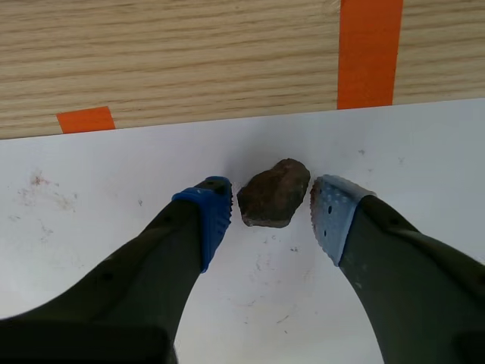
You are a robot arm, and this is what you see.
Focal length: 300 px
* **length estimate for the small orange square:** 0.020 metres
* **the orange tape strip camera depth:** 0.101 metres
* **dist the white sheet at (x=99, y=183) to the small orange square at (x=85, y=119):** 0.025 metres
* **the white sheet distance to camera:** 0.118 metres
